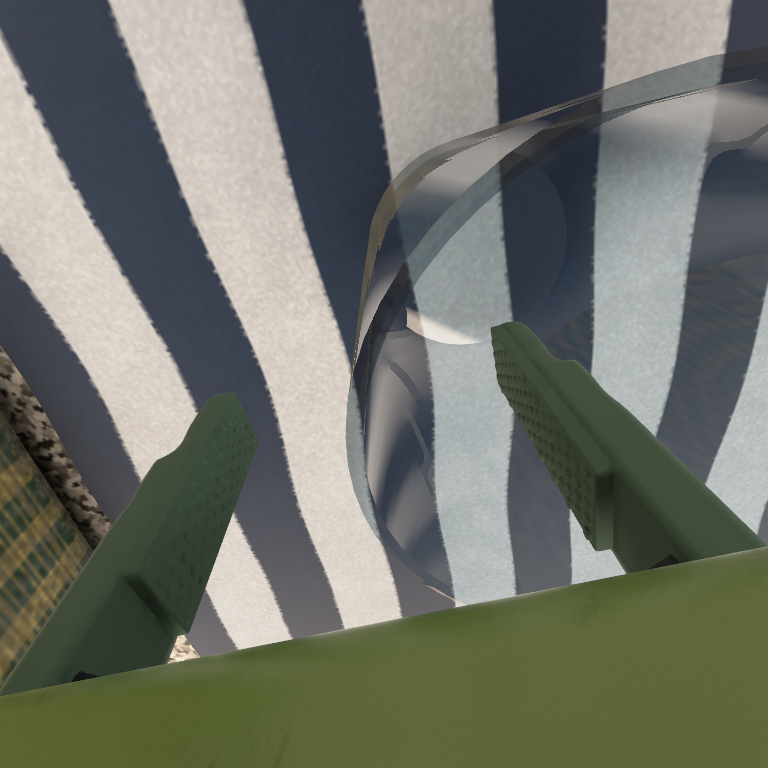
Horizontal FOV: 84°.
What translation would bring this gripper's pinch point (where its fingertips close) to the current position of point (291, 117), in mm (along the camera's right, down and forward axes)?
(-32, -109, 28)

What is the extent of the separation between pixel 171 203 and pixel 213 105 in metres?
0.04

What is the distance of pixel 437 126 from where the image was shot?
177 mm

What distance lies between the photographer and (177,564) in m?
0.09

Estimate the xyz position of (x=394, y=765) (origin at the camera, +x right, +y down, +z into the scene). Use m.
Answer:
(0.001, 0.031, 0.035)

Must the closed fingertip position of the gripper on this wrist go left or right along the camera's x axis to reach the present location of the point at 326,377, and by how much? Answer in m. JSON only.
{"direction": "left", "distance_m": 0.026}

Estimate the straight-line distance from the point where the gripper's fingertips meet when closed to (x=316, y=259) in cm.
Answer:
8.5

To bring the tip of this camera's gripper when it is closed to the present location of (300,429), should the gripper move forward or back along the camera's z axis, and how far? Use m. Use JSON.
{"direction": "forward", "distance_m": 0.102}

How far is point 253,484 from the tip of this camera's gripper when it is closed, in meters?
0.16

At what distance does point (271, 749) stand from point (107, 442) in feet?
0.84

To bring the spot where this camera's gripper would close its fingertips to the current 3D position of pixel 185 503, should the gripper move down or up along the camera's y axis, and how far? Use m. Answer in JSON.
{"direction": "down", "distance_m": 0.028}

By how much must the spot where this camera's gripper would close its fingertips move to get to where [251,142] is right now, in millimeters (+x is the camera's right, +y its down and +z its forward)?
(-50, -101, 31)

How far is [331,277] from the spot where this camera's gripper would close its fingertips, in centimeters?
8.1

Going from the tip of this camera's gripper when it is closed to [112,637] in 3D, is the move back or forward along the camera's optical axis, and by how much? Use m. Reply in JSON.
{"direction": "back", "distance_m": 0.070}

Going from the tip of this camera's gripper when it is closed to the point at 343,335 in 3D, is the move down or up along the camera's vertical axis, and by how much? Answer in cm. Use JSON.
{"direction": "up", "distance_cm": 2.5}

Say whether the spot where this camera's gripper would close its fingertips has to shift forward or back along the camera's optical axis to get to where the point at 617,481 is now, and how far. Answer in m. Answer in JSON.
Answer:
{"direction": "back", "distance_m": 0.073}

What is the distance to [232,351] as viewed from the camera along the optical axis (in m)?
0.22

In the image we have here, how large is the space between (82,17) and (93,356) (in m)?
0.14

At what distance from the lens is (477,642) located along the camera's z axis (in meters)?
0.04

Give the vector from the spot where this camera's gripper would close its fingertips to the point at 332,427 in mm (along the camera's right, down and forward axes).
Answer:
(-25, 26, 102)
